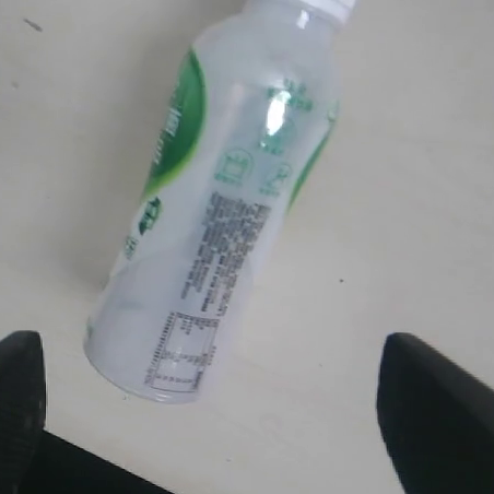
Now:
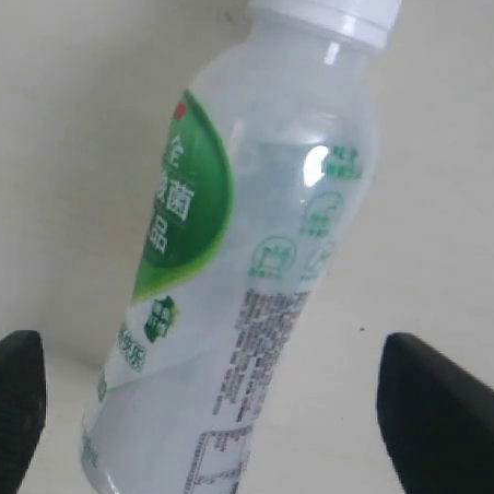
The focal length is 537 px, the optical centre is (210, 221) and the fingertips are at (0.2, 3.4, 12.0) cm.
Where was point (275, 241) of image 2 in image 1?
[235, 152]
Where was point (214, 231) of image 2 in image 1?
[190, 142]
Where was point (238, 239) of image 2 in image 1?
[207, 149]
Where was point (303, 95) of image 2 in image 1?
[273, 48]
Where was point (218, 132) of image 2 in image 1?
[201, 68]
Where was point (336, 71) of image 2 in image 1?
[305, 35]
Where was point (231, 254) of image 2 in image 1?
[201, 160]
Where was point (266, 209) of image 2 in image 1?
[229, 125]
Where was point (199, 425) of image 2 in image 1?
[168, 305]
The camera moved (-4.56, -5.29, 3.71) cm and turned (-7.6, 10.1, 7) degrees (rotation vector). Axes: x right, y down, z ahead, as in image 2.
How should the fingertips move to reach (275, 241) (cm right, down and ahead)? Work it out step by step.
Same point in image 1: (235, 152)
Lens distortion: small
With the camera's turn undone = (235, 152) rotated by (7.6, -10.1, -7) degrees = (126, 80)
Disparity in y = 80 − 241 = -161 px
Pixels from centre = 80 − 221 = -141 px
Depth = (focal length × move down − pixels from centre × move ahead) ÷ disparity = (537 × (-5.29) − (-141) × 3.71) ÷ (-161) = (-2840.73 − (-523.11)) ÷ (-161) = -2317.62 ÷ (-161) = 14.4 cm
Right of the camera = (x − centre x) × depth ÷ focal length = (275 − 210) × 14.4 ÷ 537 = 1.7 cm
Down from the camera = (y − centre y) × depth ÷ focal length = (241 − 221) × 14.4 ÷ 537 = 0.5 cm
Offset = (right, down, depth) − fingertips = (1.7, 0.5, 14.4) − (0.2, 3.4, 12.0) = (1.5, -2.9, 2.4) cm
Between the fingers? no
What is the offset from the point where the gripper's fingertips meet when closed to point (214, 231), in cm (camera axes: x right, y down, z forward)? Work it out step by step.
Same point in image 1: (190, 142)
Lens distortion: small
With the camera's turn undone = (190, 142) rotated by (7.6, -10.1, -7) degrees = (77, 74)
Disparity in y = 74 − 231 = -157 px
Pixels from centre = 74 − 221 = -147 px
Depth = (focal length × move down − pixels from centre × move ahead) ÷ disparity = (537 × (-5.29) − (-147) × 3.71) ÷ (-157) = (-2840.73 − (-545.37)) ÷ (-157) = -2295.36 ÷ (-157) = 14.6 cm
Right of the camera = (x − centre x) × depth ÷ focal length = (214 − 210) × 14.6 ÷ 537 = 0.1 cm
Down from the camera = (y − centre y) × depth ÷ focal length = (231 − 221) × 14.6 ÷ 537 = 0.3 cm
Offset = (right, down, depth) − fingertips = (0.1, 0.3, 14.6) − (0.2, 3.4, 12.0) = (-0.1, -3.1, 2.6) cm
Between the fingers? no
